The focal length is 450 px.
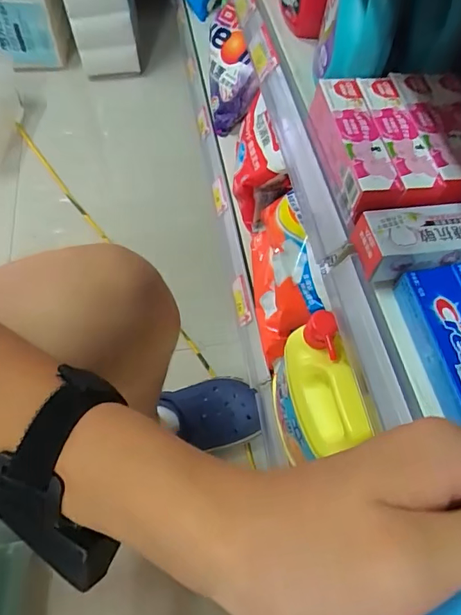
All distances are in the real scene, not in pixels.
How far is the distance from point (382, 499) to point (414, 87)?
16.23 inches

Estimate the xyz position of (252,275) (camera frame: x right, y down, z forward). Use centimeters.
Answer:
(3.6, -5.5, 74.2)

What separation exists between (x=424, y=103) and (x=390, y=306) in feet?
0.67

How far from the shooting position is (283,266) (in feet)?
2.08

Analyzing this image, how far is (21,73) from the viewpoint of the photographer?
1306mm

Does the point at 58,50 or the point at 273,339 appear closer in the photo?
the point at 273,339

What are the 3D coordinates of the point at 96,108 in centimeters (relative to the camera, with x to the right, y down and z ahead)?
(-42.0, -62.6, 137.3)

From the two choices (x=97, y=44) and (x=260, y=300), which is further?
(x=97, y=44)

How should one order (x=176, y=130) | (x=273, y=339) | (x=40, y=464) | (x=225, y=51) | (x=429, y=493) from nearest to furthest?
(x=429, y=493)
(x=40, y=464)
(x=273, y=339)
(x=225, y=51)
(x=176, y=130)

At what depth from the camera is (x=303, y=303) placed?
60.9 cm

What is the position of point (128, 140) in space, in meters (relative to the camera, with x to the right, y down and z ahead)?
(-0.344, -0.564, 1.478)

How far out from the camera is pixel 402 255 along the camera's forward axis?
1.138 feet

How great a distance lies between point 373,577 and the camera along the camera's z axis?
0.14 meters

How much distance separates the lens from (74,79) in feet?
4.24

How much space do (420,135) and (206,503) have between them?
1.199ft

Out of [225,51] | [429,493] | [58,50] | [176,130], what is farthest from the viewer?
[176,130]

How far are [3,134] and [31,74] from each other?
11.15 inches

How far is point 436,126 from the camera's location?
399 millimetres

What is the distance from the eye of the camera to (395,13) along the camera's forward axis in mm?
411

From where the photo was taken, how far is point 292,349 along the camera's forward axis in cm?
49.3

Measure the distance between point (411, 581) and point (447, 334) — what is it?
0.23 metres

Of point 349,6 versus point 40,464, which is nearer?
point 40,464

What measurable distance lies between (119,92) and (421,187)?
1215 mm
